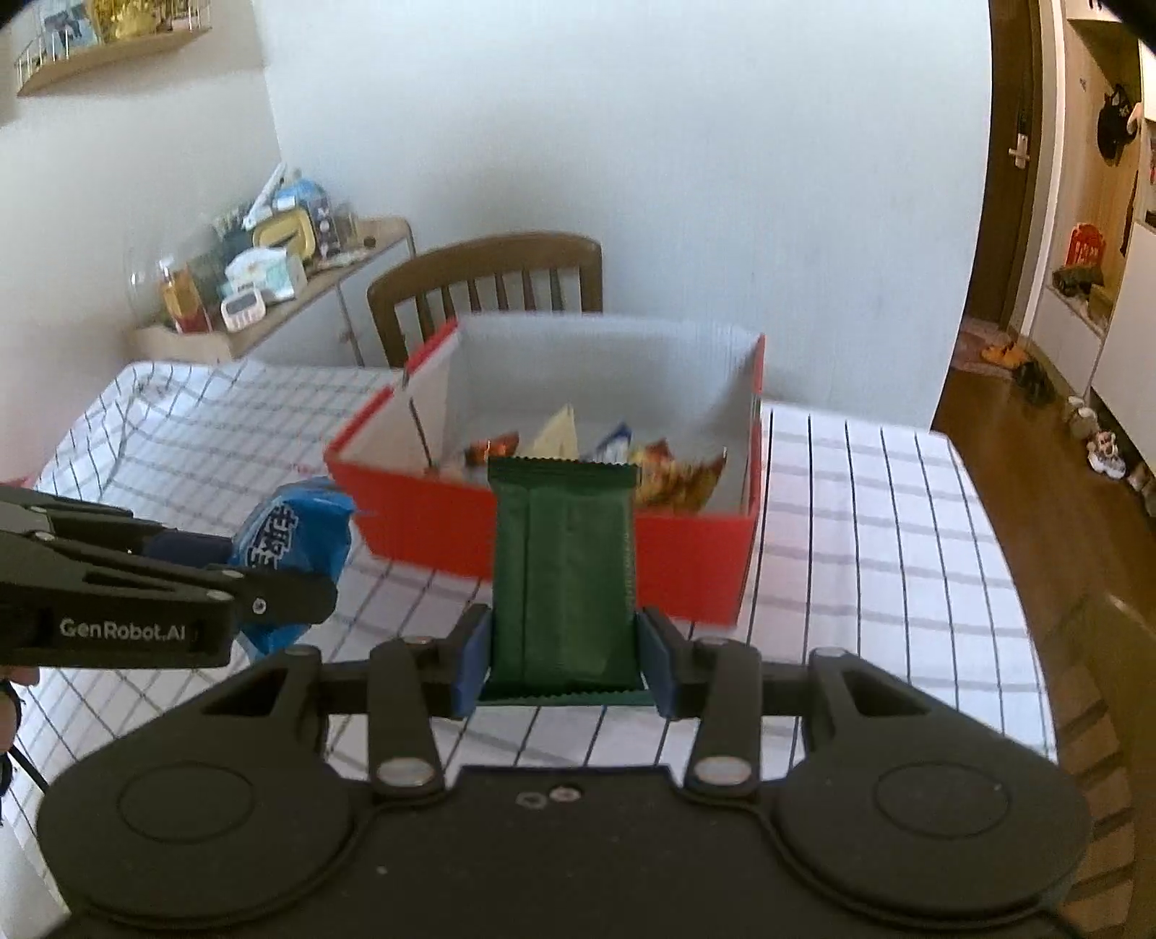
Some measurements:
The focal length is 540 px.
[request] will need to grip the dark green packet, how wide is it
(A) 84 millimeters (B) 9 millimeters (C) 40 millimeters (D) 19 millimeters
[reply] (C)
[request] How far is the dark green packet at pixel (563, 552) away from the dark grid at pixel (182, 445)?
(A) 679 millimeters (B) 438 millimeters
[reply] (A)
